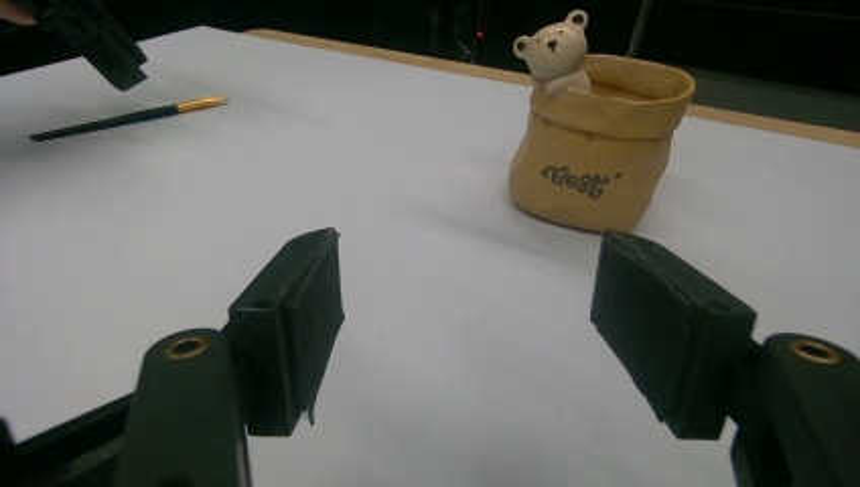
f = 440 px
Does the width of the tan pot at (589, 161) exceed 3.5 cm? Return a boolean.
true
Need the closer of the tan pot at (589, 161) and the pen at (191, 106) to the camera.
The tan pot is closer.
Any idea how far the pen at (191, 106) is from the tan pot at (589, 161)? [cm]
My estimate is 34.8 cm.
